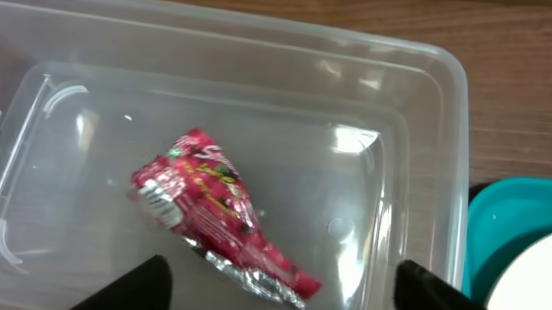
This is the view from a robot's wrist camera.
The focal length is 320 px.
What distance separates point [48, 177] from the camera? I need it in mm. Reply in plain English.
The estimated depth of point [48, 177] from the camera is 260 mm.
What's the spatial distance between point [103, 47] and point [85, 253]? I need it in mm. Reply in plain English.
The distance of point [103, 47] from point [85, 253] is about 152 mm.
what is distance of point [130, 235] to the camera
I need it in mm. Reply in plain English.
Looking through the camera, point [130, 235] is about 245 mm away.
